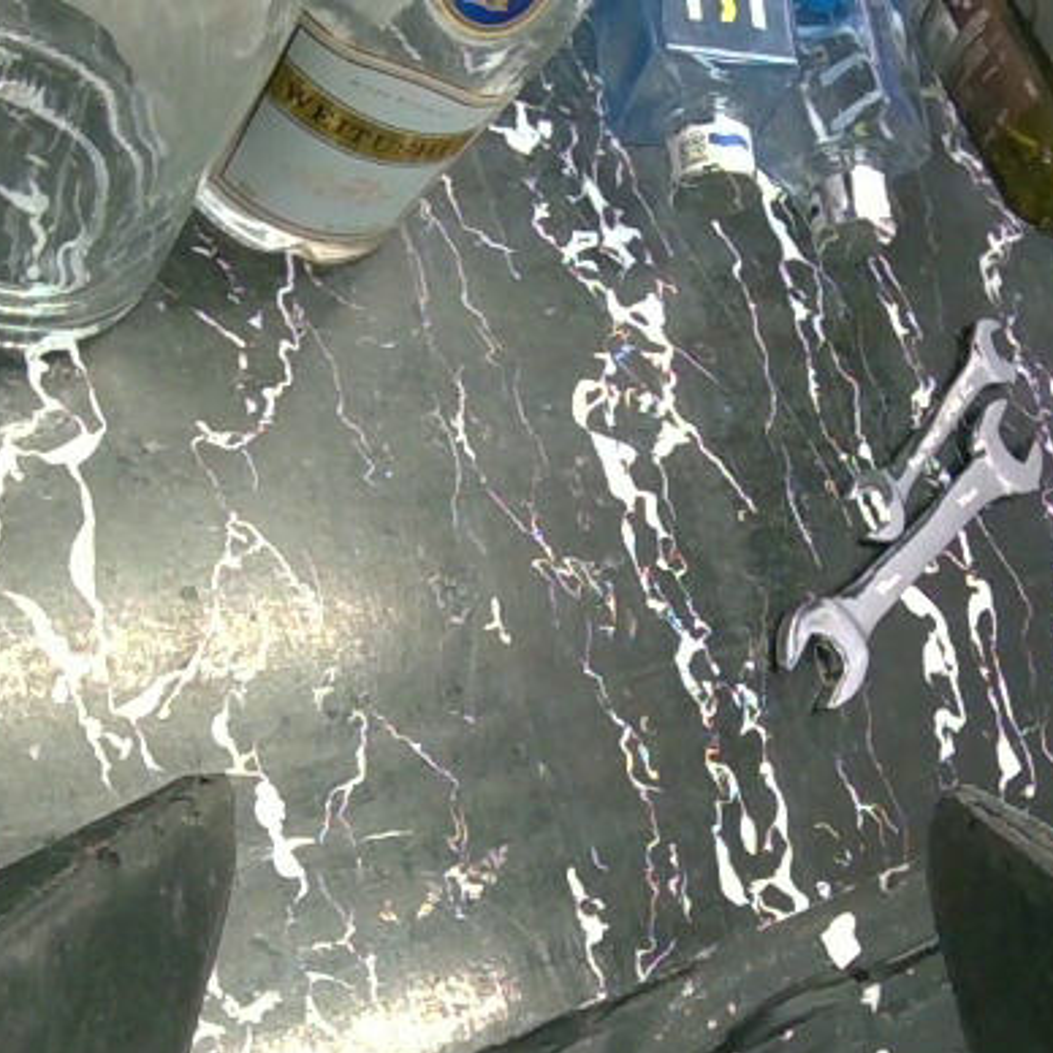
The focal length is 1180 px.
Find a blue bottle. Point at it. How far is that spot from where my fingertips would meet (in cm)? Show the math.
Where the fingertips would meet: pixel (576, 803), depth ~ 14.9 cm
Blue bottle: pixel (698, 66), depth ~ 41.6 cm
Ahead = object depth - fingertip depth = 41.6 - 14.9 = 26.7 cm
Right of the fingertips ~ 3.9 cm
Down from the fingertips ~ -23.0 cm
Straight-line distance = sqrt(ahead**2 + right**2 + down**2) = sqrt(26.7**2 + 3.9**2 + (-23.0)**2) = 35.5 cm
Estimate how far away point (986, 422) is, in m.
0.570
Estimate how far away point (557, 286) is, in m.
0.447
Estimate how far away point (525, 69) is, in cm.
31.1
